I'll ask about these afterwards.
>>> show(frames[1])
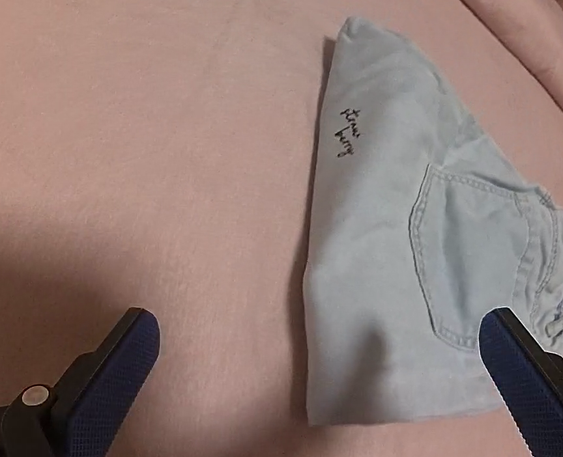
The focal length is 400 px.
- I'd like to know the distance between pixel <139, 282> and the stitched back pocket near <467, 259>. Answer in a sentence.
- The real-world distance between pixel <139, 282> and the stitched back pocket near <467, 259> is approximately 15.0 cm.
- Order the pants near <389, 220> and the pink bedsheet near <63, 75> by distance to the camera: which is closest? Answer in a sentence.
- In this photo, of the pants near <389, 220> and the pink bedsheet near <63, 75>, the one closer to the camera is the pink bedsheet.
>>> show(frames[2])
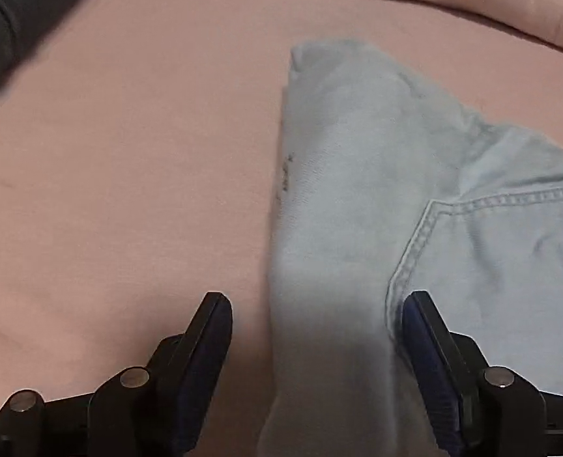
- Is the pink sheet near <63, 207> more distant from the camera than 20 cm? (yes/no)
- No
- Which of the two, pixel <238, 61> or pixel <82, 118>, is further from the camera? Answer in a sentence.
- Comparing how far pixel <238, 61> and pixel <82, 118> are from the camera, the farther is pixel <238, 61>.
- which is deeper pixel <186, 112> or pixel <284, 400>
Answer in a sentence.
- Seen from the camera, of pixel <186, 112> and pixel <284, 400> the further one is pixel <186, 112>.
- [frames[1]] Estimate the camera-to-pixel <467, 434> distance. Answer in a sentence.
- The distance from the camera to pixel <467, 434> is 17.8 cm.
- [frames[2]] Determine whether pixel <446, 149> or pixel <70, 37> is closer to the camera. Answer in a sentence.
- Of pixel <446, 149> and pixel <70, 37>, the camera is closer to pixel <446, 149>.
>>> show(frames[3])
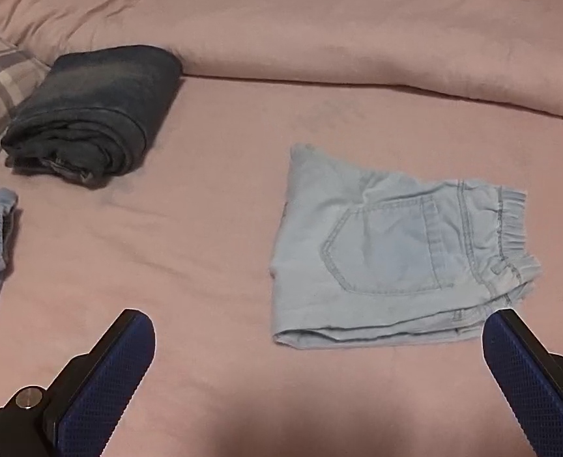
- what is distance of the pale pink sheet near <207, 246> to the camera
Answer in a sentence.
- The camera sees the pale pink sheet near <207, 246> at a depth of 37.7 cm.
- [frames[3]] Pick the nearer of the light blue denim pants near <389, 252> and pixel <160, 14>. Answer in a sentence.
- Of the light blue denim pants near <389, 252> and pixel <160, 14>, the camera is closer to the light blue denim pants near <389, 252>.
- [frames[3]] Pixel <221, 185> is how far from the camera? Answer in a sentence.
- From the lens, pixel <221, 185> is about 42.4 cm away.
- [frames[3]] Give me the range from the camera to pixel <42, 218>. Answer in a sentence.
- From where the picture was taken, pixel <42, 218> is about 40.8 cm away.
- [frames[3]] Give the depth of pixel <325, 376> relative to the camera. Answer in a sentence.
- The estimated depth of pixel <325, 376> from the camera is 29.6 cm.
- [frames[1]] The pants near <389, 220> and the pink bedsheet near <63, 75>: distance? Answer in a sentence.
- Measured point to point, the pants near <389, 220> and the pink bedsheet near <63, 75> are 14.8 cm apart.
